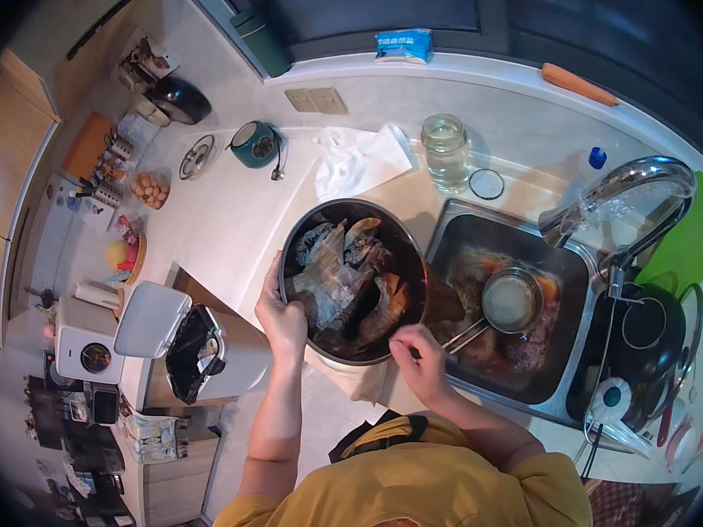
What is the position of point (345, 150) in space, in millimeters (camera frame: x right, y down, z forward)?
(-17, -308, 692)

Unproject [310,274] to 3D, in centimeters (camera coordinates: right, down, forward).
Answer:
(-6.0, 1.6, 39.2)

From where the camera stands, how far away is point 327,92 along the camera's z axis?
0.577m

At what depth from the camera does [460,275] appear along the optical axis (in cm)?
72.0

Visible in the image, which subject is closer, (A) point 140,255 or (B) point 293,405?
(B) point 293,405

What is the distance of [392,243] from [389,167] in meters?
0.234

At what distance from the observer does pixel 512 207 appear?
20.96 inches

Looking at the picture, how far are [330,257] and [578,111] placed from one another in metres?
0.524

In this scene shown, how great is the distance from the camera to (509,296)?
2.162 feet

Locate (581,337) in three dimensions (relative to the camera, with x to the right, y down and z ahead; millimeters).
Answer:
(498, 161, 409)

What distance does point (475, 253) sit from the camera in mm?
721

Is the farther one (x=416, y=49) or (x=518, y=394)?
(x=518, y=394)

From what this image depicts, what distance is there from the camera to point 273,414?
310mm

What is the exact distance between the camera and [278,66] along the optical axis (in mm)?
549

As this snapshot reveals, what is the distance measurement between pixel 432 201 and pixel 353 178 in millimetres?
215

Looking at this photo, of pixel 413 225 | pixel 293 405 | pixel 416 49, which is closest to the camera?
pixel 293 405

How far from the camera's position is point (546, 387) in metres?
0.500

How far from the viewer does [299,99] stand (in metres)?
0.640

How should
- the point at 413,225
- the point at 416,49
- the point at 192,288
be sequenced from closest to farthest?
the point at 416,49 < the point at 413,225 < the point at 192,288

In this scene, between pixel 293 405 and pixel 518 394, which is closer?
pixel 293 405

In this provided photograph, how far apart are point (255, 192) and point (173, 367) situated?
842mm

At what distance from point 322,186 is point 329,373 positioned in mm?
486

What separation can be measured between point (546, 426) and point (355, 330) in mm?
436
